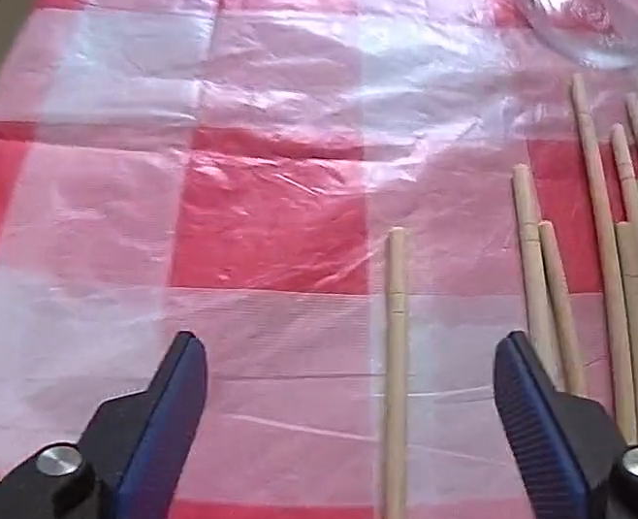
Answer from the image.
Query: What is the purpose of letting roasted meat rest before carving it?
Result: To help it retain its juices
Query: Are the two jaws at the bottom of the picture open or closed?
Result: Open, with a gap between them
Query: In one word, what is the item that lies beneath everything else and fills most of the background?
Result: Tablecloth
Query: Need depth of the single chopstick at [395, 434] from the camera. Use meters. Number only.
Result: 0.148
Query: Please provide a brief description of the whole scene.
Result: A gripper with two dark jaws is positioned above a shiny red and white checked tablecloth. One slender wooden stick lies between the jaws, while several similar sticks are grouped on the right. Part of a clear, rounded object is visible in the upper right corner.
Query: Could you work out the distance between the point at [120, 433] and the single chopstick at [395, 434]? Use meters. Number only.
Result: 0.080
